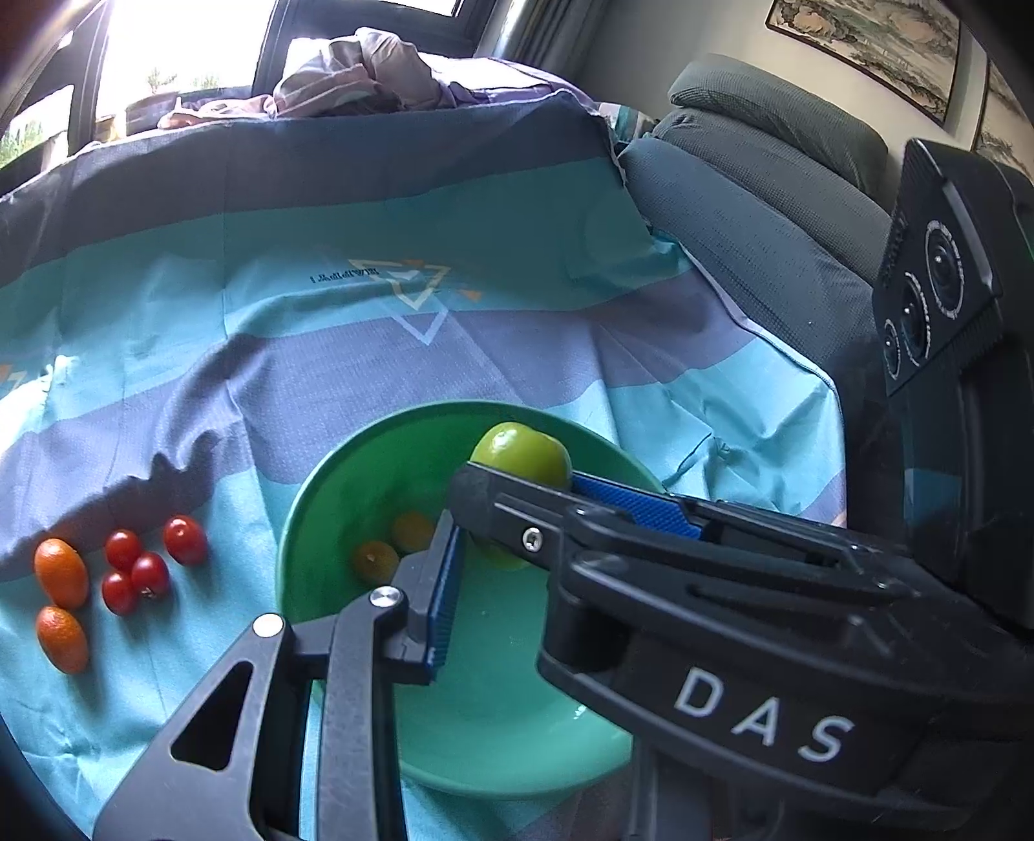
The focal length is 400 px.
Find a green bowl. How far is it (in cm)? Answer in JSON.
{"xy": [490, 731], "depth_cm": 15.9}
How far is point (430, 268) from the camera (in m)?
0.484
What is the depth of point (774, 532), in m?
0.092
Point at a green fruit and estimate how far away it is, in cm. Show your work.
Location: (522, 451)
Opposite edges: (482, 438), (571, 467)
Apparent size = sqrt((571 - 482)**2 + (467 - 438)**2) = 94 px
Actual size ~ 2.8 cm
Distance = focal length * actual size / apparent size = 400 * 2.8 / 94 = 11.9 cm
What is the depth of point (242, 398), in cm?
24.4
